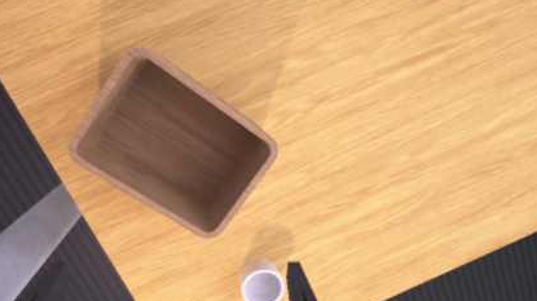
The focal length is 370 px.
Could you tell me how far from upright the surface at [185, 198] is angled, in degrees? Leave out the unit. 0
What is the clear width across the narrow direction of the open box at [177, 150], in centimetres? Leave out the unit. 11
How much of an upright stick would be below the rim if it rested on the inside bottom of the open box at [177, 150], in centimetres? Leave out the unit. 10
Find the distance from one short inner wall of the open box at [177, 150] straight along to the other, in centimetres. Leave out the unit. 16
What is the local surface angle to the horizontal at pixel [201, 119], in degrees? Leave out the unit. 0
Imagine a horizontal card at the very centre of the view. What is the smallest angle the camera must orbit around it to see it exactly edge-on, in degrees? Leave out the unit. 74
